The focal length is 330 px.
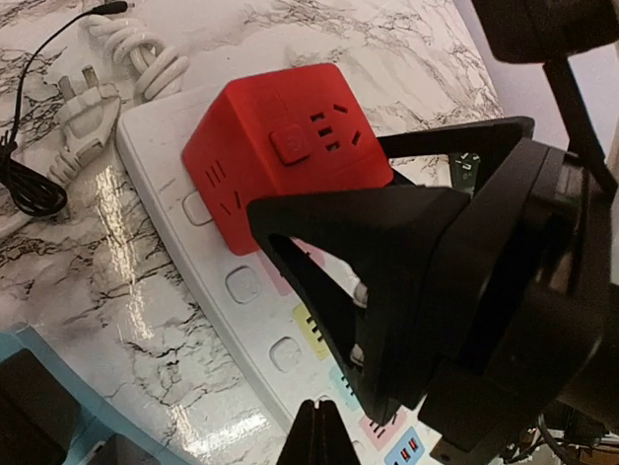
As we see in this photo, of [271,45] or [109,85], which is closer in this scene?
[109,85]

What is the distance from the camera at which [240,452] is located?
0.538 feet

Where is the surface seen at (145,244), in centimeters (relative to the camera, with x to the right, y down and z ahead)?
(-8.6, 0.6, 16.0)

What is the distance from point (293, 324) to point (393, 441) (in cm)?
11.6

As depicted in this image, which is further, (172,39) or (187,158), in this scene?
(172,39)

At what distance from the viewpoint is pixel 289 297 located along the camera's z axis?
0.547 ft

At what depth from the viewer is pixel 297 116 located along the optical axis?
115mm

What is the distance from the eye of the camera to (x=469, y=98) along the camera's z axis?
403mm

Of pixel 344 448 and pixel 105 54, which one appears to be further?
pixel 105 54

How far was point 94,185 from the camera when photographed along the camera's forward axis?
0.488 feet

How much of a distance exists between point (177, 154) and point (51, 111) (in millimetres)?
86

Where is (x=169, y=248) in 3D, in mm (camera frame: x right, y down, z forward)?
(-68, 7, 152)

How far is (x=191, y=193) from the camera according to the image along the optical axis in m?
0.148

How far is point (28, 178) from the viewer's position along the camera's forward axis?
11.4 centimetres

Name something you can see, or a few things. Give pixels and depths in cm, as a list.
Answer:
- strip (192, 254): 14.4 cm
- cube (275, 156): 10.6 cm

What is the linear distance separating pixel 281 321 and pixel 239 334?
0.91 inches

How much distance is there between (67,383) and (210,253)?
9.1 cm

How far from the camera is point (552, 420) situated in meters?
0.320
